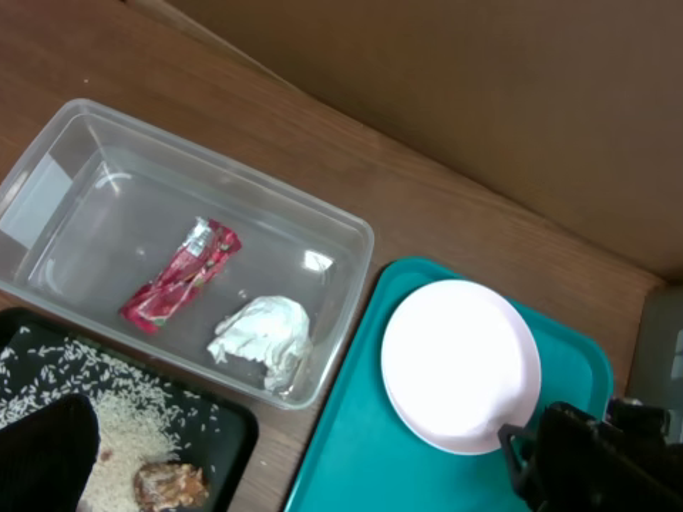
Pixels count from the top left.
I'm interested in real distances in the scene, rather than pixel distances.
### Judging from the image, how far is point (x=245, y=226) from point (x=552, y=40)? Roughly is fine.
~0.35 meters

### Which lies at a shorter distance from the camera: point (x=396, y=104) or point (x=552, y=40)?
Point (x=552, y=40)

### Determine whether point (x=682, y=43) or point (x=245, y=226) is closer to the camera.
Point (x=682, y=43)

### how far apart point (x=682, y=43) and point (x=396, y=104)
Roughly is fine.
~0.27 meters

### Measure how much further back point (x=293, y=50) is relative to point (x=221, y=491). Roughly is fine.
~0.10 meters

